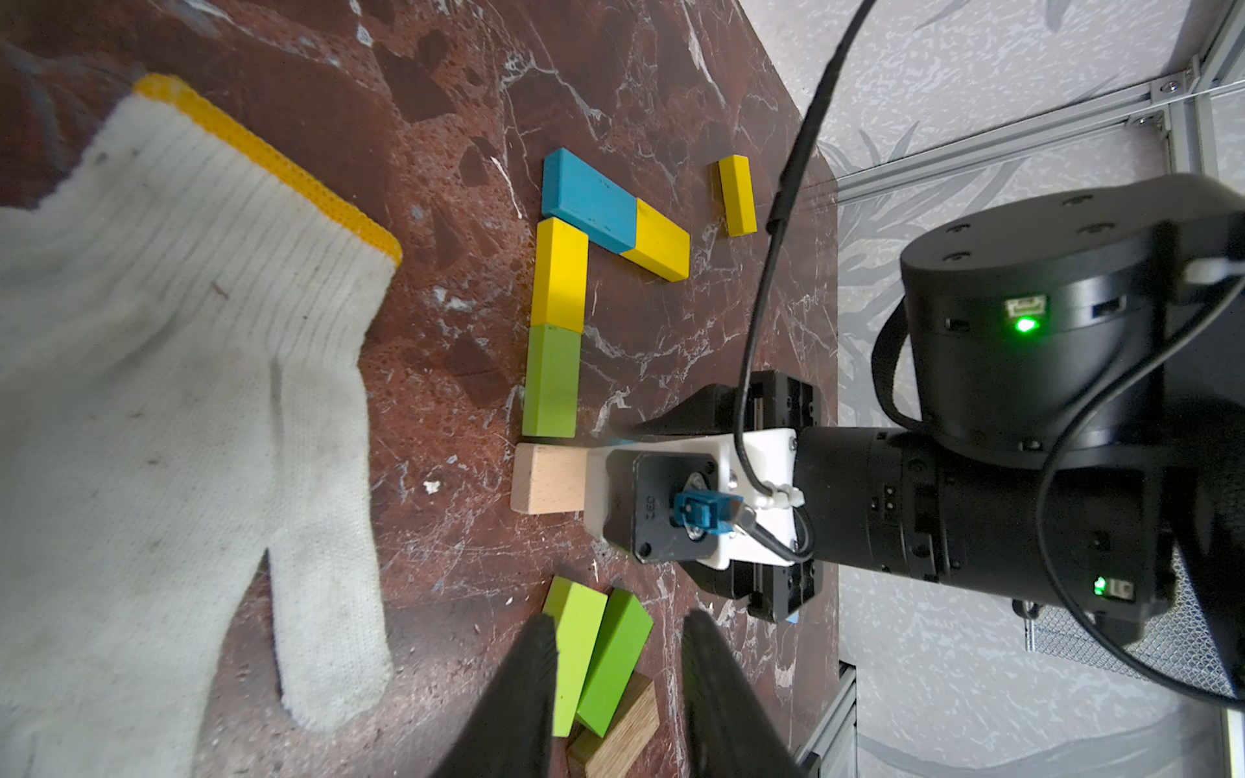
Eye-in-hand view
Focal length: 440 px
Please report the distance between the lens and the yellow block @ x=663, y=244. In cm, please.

About 28.0 centimetres

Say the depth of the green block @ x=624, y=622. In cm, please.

About 23.9 centimetres

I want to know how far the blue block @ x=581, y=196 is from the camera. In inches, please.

About 8.8 inches

